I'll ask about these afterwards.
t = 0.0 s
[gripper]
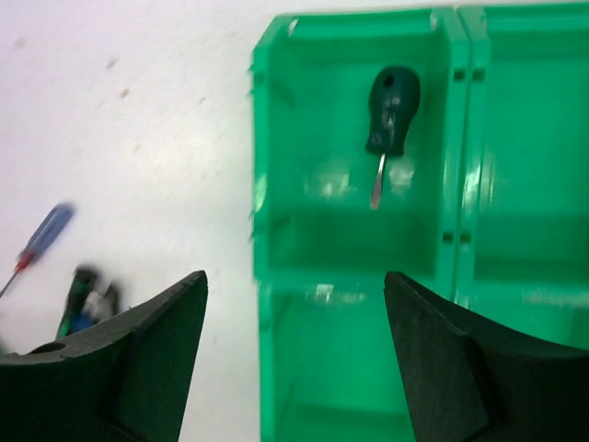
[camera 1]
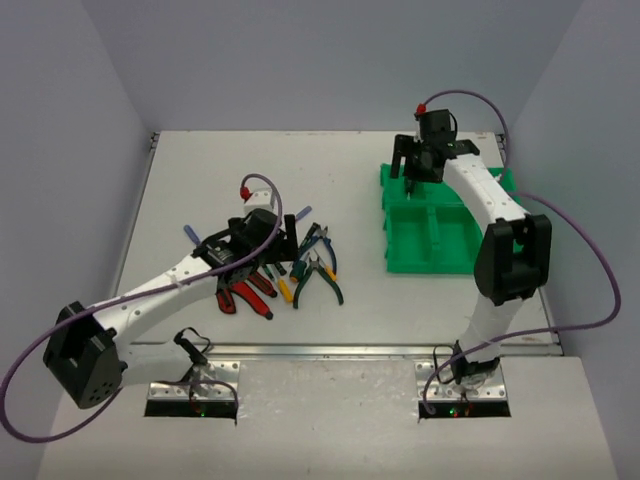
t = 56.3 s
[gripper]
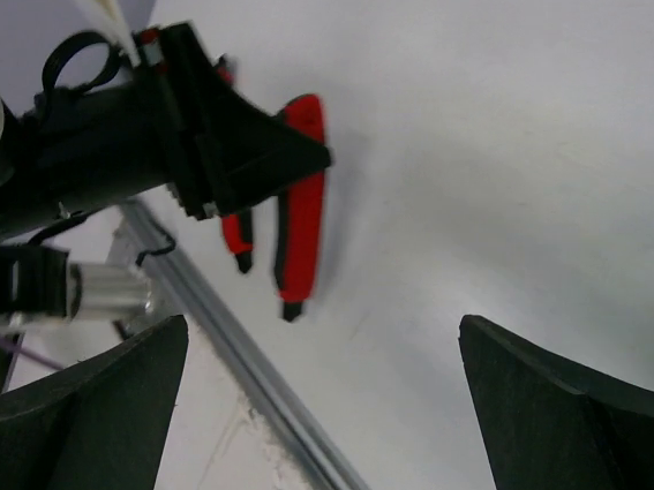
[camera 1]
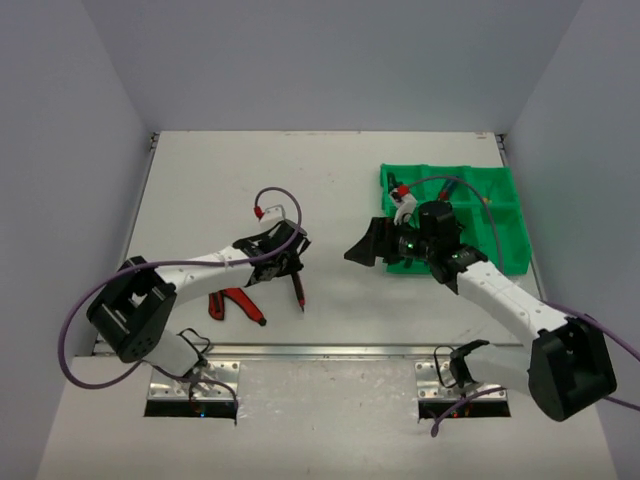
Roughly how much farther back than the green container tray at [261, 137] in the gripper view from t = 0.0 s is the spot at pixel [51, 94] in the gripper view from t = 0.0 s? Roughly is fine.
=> About 4 inches
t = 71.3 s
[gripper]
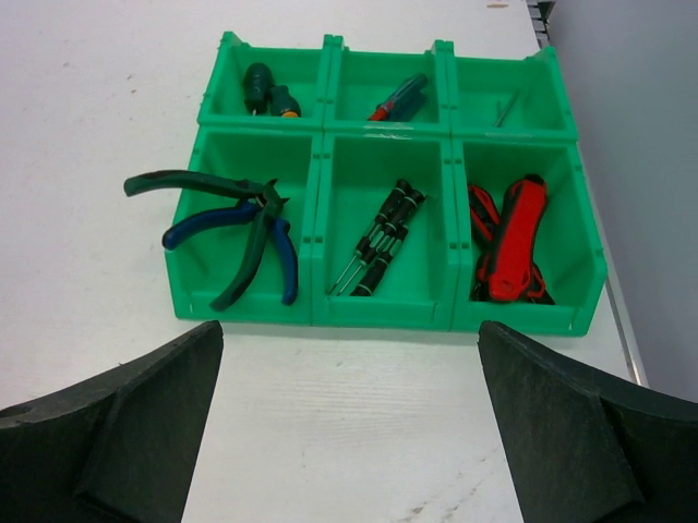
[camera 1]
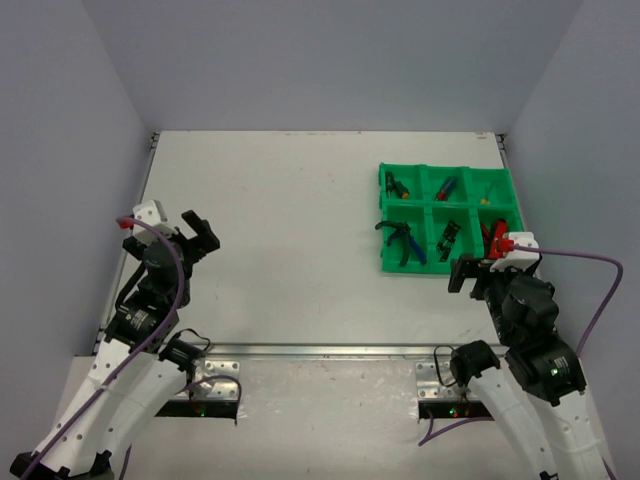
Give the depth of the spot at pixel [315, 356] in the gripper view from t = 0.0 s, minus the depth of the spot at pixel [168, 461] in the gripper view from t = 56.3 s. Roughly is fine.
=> -6 inches
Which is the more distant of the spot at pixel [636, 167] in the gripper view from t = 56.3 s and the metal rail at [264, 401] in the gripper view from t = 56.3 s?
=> The metal rail at [264, 401] in the gripper view from t = 56.3 s
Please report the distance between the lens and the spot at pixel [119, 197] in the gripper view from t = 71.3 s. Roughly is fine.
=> About 18 inches
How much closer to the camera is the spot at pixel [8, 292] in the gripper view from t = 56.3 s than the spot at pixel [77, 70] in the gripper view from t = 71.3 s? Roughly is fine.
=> 5 inches
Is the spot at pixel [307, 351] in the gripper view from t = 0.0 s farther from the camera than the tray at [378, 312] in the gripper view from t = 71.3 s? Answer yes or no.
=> No
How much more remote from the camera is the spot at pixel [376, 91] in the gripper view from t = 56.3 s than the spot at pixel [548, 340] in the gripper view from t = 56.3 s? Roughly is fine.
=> About 4 inches
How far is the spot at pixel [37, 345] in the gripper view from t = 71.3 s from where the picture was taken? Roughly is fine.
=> About 15 inches
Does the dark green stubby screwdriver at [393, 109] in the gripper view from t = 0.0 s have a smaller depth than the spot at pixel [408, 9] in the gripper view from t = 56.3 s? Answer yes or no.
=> Yes
